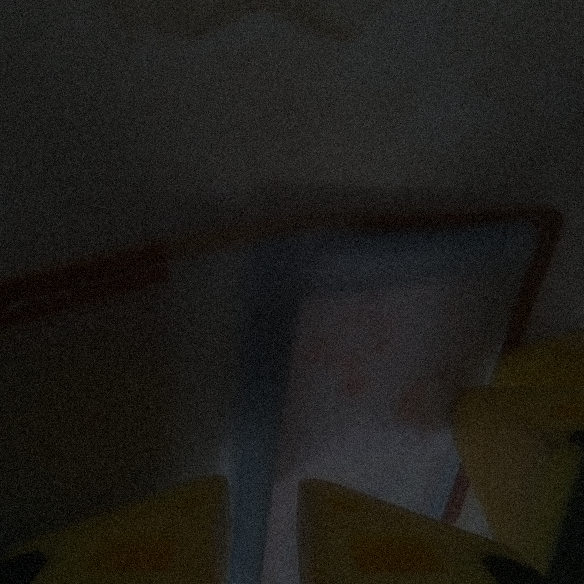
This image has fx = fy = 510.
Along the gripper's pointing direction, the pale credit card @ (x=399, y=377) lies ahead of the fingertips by 0.9 inches.
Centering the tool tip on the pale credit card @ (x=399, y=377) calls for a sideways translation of 1.1 inches to the right.
